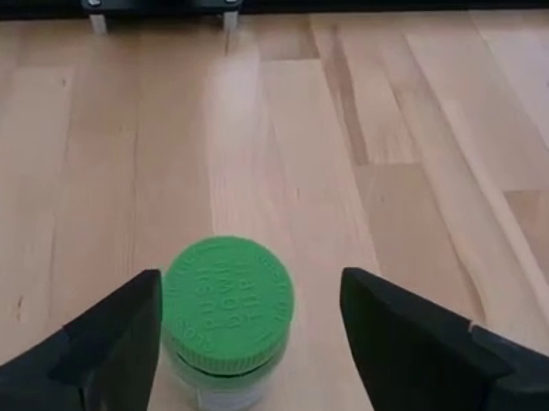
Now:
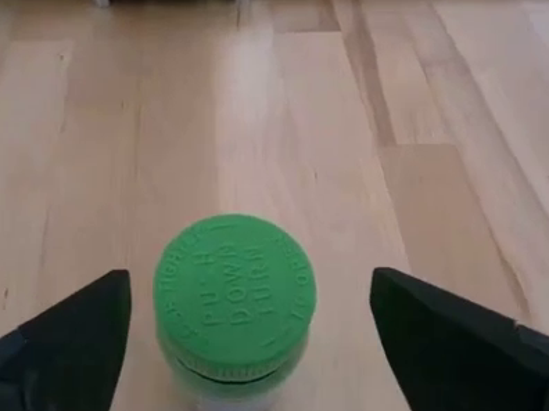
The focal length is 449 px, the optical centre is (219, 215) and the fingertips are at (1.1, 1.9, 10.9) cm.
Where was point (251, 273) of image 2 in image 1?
[241, 285]
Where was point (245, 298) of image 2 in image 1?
[237, 306]
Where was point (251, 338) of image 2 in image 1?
[243, 338]
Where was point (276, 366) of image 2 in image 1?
[264, 360]
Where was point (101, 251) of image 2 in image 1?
[106, 263]
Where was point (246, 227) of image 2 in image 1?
[235, 247]
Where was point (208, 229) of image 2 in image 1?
[204, 249]
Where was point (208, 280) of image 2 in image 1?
[206, 292]
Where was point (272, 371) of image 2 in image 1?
[261, 365]
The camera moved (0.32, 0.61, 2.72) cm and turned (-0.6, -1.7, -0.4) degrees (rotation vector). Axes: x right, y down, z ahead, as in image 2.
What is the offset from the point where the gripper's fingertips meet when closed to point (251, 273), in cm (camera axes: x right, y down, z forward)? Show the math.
In image 1: (241, 285)
Lens distortion: small
Without the rotation = (241, 285) rotated by (0.6, 1.7, 0.4) degrees = (254, 281)
Parallax in y = 281 - 273 = 8 px, too small to triangulate
Estimated depth ≈ 12.7 cm
Right of the camera = (x - centre x) · depth / focal length = (251 - 219) · 12.7 / 449 = 0.9 cm
Down from the camera = (y - centre y) · depth / focal length = (273 - 215) · 12.7 / 449 = 1.6 cm
From the fingertips = (right, down, depth) - fingertips = (0.9, 1.6, 12.7) - (1.1, 1.9, 10.9) = (-0.2, -0.3, 1.8) cm
Would closing now pinch that exact spot? no
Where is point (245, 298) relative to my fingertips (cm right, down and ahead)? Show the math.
In image 1: (237, 306)
Lens distortion: small
Without the rotation = (237, 306) rotated by (0.6, 1.7, 0.4) degrees = (250, 301)
Parallax in x = 250 - 245 = 5 px, too small to triangulate
Estimated depth ≈ 12.3 cm
Right of the camera = (x - centre x) · depth / focal length = (245 - 219) · 12.3 / 449 = 0.7 cm
Down from the camera = (y - centre y) · depth / focal length = (298 - 215) · 12.3 / 449 = 2.3 cm
From the fingertips = (right, down, depth) - fingertips = (0.7, 2.3, 12.3) - (1.1, 1.9, 10.9) = (-0.4, 0.4, 1.4) cm
Would closing now pinch that exact spot? maybe
